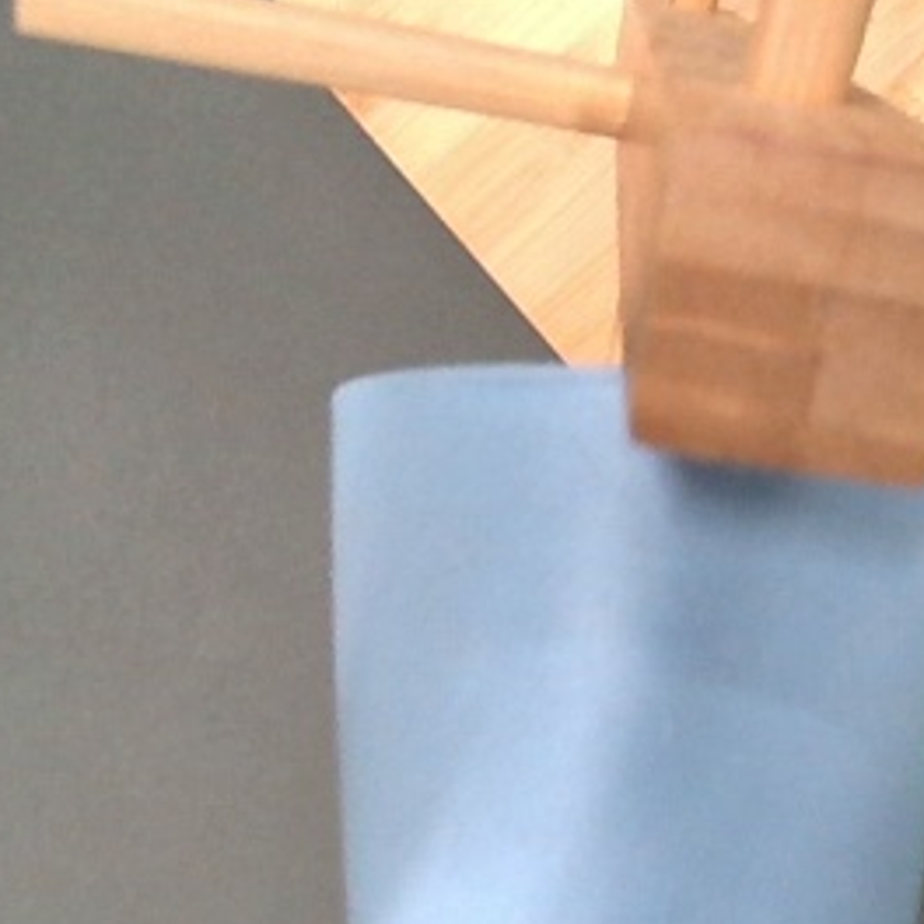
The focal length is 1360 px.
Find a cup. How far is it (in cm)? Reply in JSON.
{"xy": [645, 687], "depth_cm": 13.3}
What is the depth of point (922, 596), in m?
0.14
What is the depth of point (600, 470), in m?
0.13
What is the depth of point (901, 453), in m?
0.11
